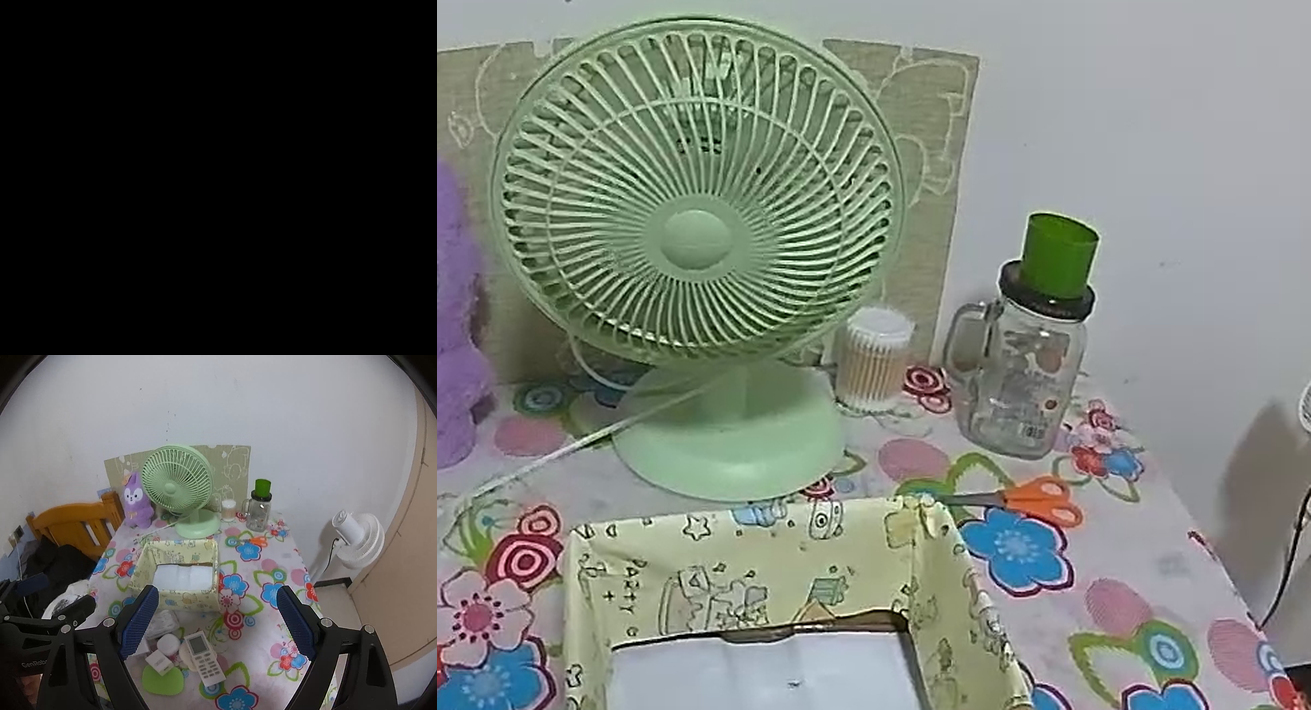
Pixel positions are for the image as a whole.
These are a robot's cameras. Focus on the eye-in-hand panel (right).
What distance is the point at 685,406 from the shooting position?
0.599 m

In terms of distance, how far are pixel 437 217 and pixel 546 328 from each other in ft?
0.488

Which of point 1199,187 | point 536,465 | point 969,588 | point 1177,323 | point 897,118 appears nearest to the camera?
point 969,588

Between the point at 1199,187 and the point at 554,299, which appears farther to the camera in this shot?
the point at 1199,187

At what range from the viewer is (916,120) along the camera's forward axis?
0.651 metres

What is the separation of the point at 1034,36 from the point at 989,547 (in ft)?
1.339

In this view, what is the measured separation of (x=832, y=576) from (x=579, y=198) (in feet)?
0.786

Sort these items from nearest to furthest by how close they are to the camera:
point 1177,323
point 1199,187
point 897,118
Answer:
point 897,118 < point 1199,187 < point 1177,323

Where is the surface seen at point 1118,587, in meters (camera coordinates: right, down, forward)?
(0.177, 0.150, 0.550)

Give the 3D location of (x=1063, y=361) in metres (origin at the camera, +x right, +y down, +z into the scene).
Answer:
(0.142, -0.001, 0.615)

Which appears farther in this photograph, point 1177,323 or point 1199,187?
point 1177,323

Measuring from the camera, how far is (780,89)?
39.3 cm

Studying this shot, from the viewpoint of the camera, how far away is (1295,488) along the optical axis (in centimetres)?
105.3

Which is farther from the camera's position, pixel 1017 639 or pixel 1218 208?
pixel 1218 208

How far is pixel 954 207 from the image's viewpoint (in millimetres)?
701

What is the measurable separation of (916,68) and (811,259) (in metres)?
0.272

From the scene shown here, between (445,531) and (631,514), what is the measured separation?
5.05 inches

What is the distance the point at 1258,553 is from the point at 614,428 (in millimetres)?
948

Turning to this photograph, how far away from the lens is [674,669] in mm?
414

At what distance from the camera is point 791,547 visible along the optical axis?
0.415m

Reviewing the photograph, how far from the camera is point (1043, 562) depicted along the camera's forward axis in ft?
1.824

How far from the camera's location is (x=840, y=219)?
1.392 ft

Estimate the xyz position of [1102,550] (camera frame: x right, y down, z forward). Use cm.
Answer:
(17.1, 13.2, 58.2)
